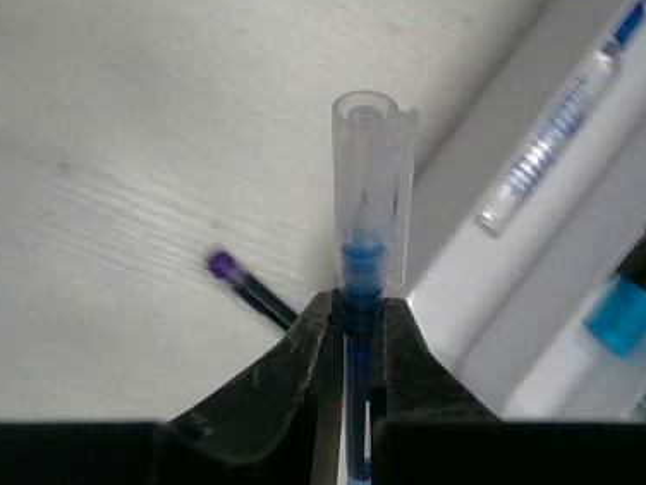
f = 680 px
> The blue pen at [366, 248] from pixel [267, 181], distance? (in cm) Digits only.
12.8
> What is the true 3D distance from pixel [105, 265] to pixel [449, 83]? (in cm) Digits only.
14.5
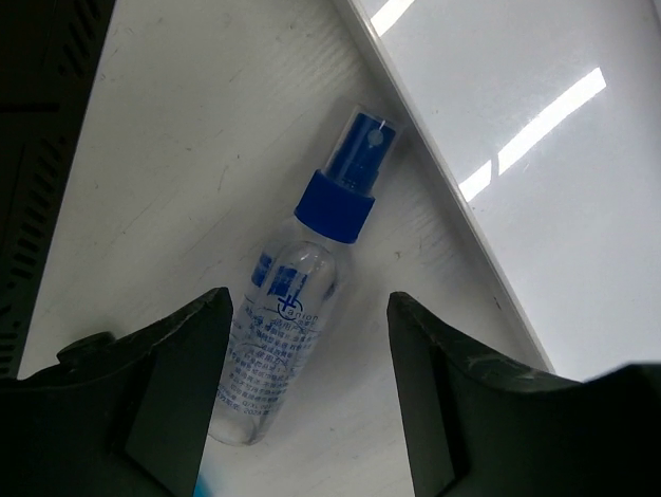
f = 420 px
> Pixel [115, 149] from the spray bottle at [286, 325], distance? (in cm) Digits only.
9.1
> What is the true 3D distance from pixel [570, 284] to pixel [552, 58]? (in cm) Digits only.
8.0
